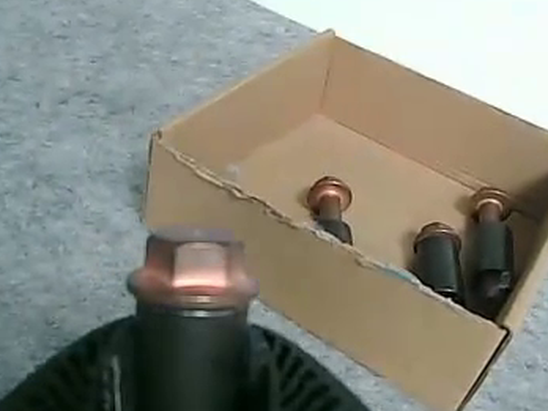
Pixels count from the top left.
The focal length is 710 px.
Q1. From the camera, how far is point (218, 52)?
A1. Close to 454 mm.

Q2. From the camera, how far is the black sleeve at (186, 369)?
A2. 112 mm or so.

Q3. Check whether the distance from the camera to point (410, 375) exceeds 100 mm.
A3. yes

